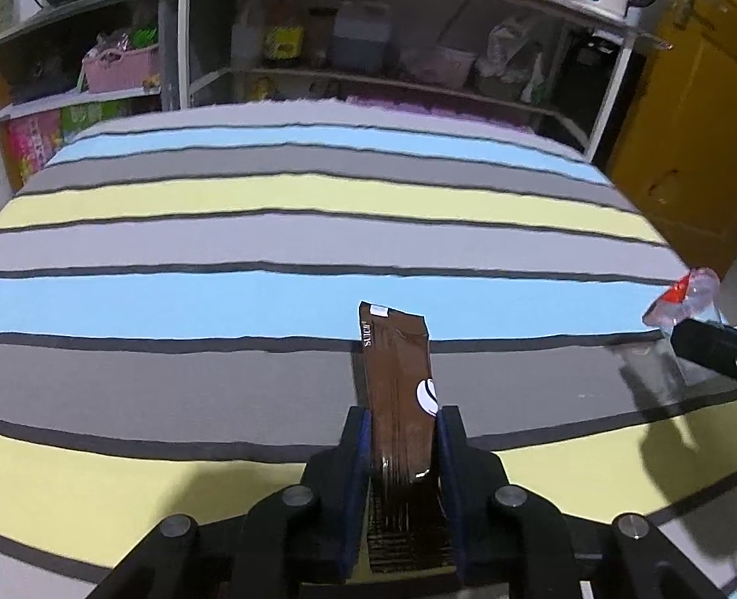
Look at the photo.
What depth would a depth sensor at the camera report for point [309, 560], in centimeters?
6.3
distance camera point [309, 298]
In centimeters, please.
19.6
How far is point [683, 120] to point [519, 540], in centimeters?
124.4
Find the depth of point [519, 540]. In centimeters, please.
6.3
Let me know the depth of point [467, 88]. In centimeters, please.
103.2
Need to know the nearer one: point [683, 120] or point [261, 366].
point [261, 366]
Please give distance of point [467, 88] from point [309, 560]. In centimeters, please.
120.7
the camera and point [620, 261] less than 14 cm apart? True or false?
false
